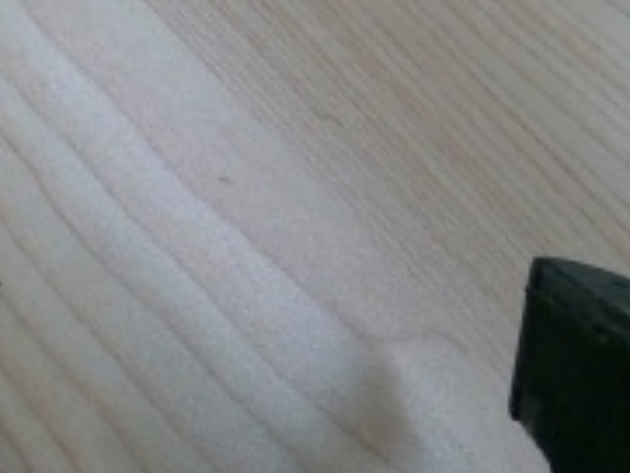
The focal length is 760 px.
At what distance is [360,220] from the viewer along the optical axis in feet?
0.49

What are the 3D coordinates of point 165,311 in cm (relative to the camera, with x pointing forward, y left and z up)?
(13.5, 2.7, -1.4)

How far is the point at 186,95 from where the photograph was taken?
14.7 cm

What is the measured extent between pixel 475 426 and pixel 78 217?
8.2 centimetres

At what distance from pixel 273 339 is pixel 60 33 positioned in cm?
7.3

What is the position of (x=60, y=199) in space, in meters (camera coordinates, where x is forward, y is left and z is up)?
(0.136, 0.047, 0.007)

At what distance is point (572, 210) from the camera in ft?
0.52

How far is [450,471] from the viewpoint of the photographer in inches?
5.45

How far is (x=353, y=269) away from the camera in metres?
0.14

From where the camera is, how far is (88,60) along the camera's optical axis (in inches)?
5.69

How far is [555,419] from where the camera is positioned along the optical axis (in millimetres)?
95

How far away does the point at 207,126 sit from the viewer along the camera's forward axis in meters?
0.15

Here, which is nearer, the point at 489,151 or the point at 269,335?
the point at 269,335

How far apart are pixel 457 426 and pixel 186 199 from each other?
0.211 ft

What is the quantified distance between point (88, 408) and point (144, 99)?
0.06m

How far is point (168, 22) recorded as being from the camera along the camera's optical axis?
0.495 ft

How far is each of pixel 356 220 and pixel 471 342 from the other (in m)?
0.03

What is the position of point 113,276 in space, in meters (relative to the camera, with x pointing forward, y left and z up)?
(0.135, 0.037, -0.007)

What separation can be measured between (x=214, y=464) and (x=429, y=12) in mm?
101
